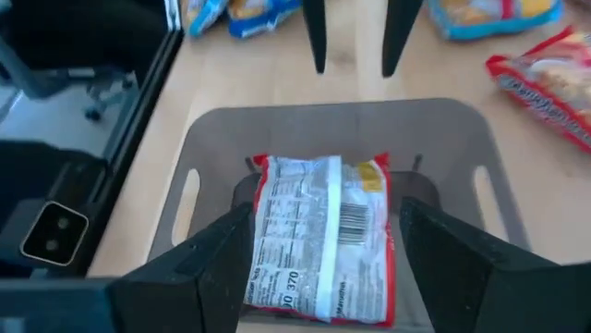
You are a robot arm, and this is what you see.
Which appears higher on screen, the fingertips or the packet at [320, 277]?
The fingertips.

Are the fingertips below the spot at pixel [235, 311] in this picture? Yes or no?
No.

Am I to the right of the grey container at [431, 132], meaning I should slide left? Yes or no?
No.

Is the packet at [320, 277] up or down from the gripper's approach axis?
Down.

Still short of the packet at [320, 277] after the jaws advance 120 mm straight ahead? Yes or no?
No.

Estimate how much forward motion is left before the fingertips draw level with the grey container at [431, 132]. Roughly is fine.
About 12 cm.

